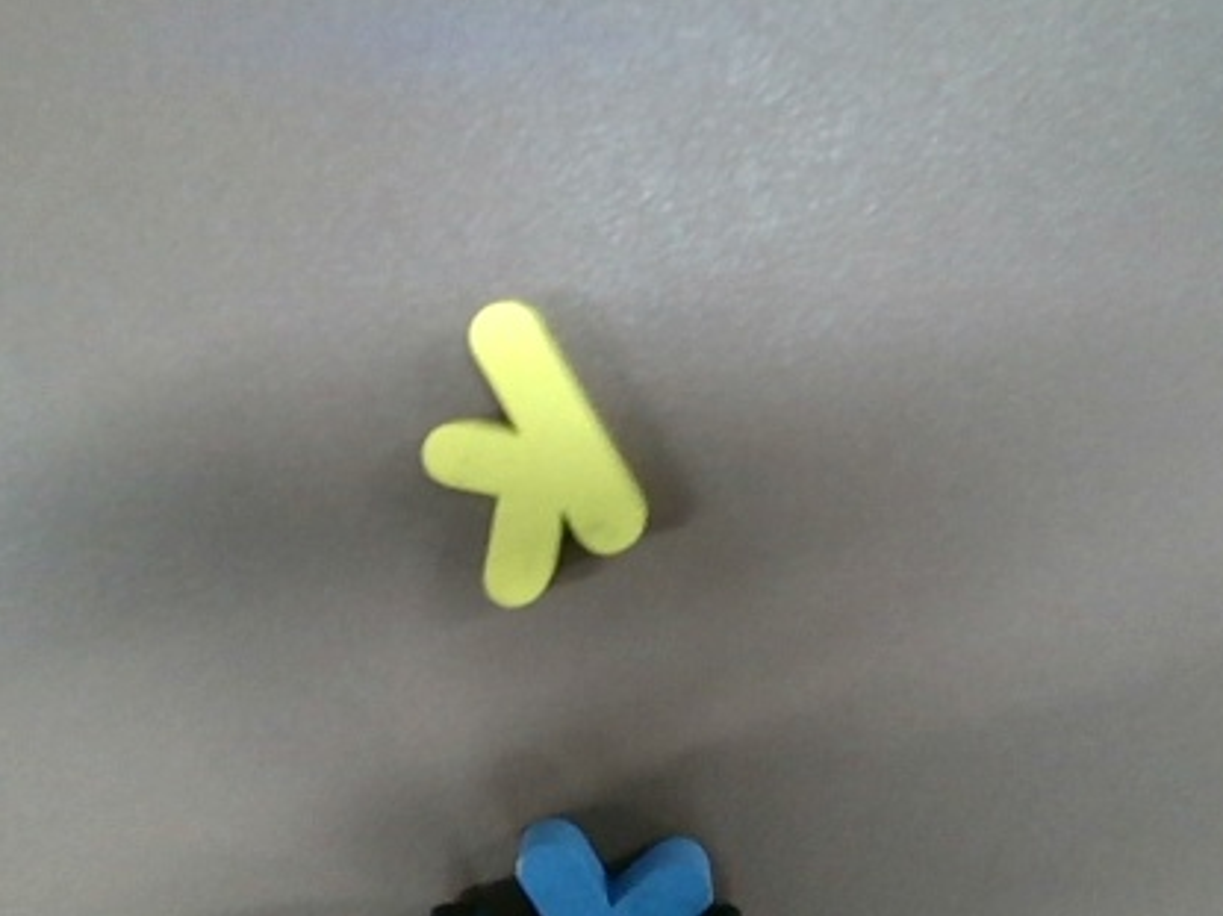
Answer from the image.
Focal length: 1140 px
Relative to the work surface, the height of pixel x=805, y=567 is zero centimetres.
